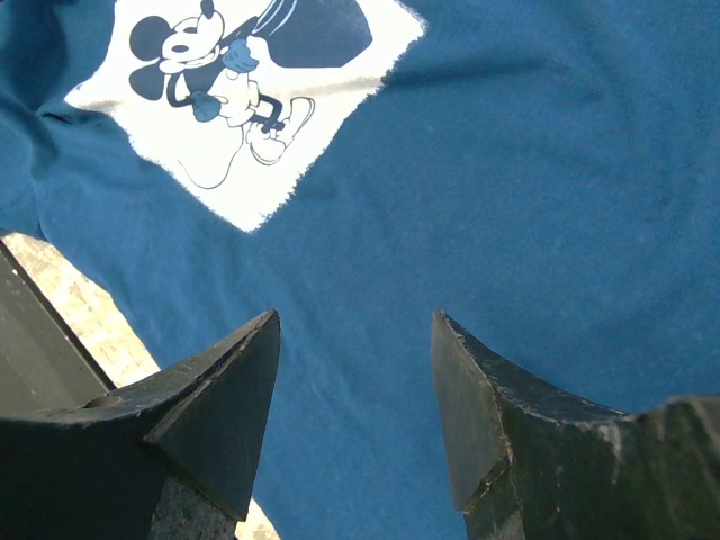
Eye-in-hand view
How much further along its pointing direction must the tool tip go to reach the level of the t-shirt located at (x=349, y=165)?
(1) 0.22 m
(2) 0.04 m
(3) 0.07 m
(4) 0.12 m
4
